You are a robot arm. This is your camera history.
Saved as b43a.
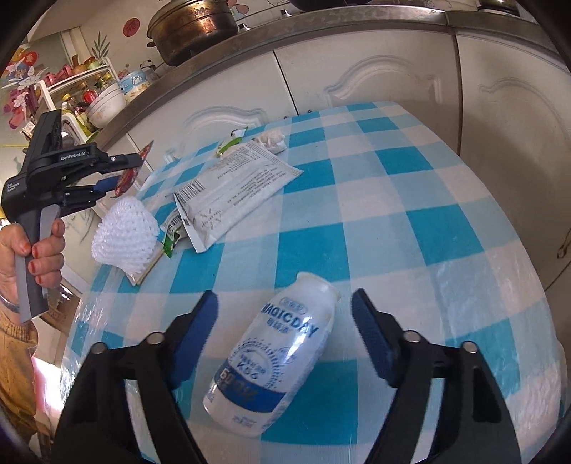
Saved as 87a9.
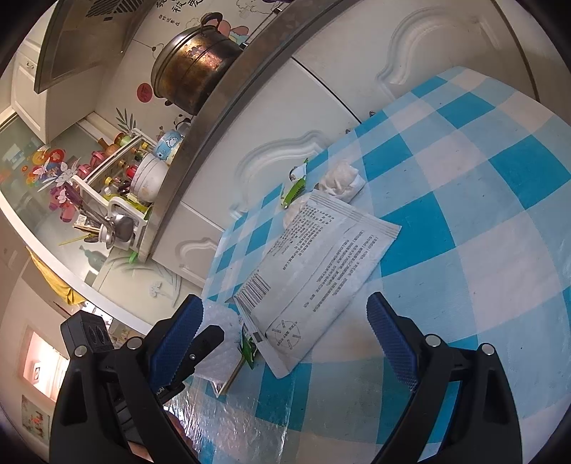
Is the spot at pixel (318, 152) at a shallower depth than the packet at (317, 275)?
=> no
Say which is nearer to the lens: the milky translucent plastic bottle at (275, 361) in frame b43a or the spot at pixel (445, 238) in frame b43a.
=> the milky translucent plastic bottle at (275, 361) in frame b43a
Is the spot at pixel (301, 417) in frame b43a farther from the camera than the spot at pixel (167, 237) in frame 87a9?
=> no
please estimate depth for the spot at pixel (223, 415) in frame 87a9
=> 168 millimetres
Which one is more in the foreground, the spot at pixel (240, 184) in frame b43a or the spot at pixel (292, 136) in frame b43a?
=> the spot at pixel (240, 184) in frame b43a
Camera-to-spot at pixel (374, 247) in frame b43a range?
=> 159 millimetres
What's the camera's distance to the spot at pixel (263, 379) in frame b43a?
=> 79 millimetres
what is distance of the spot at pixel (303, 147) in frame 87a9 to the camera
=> 368 millimetres
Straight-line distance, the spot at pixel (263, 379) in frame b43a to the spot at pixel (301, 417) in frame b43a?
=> 52 millimetres
